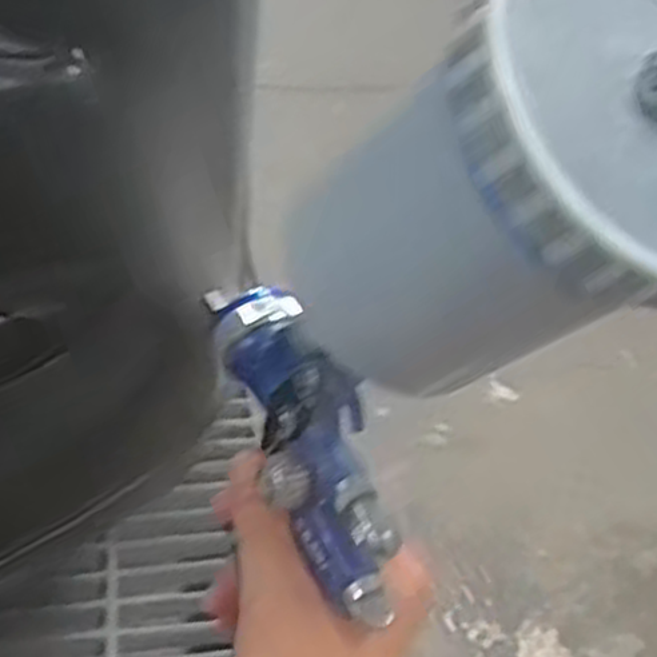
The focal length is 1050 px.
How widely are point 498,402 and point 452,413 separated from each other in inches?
2.89

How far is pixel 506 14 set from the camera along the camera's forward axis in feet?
0.839

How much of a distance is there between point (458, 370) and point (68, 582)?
89.3 centimetres

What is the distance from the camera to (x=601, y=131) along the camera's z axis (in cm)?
25.3

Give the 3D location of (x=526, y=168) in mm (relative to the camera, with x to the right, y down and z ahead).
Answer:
(46, -37, 243)

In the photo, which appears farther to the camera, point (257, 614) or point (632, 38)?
point (257, 614)

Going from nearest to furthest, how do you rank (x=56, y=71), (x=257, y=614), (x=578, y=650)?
1. (x=257, y=614)
2. (x=56, y=71)
3. (x=578, y=650)

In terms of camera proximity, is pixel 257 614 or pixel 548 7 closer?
pixel 548 7

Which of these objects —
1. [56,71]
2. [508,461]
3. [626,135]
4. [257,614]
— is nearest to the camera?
[626,135]

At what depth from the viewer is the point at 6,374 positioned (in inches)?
23.16

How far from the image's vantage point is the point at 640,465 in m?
1.322

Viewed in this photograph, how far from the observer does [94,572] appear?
1112 mm

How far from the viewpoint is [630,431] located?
134.0cm

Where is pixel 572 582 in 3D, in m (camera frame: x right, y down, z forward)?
(0.274, 0.286, 1.150)

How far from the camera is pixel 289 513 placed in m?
0.400

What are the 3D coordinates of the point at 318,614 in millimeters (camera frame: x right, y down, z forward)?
(-4, 109, 393)

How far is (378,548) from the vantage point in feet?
1.212

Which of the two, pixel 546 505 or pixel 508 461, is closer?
pixel 546 505

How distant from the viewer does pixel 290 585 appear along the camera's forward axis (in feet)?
1.300

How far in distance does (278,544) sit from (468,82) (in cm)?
21.0

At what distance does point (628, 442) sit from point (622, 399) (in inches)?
2.50

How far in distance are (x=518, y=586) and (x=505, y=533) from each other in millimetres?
91

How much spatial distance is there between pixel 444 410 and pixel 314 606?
1.001 meters
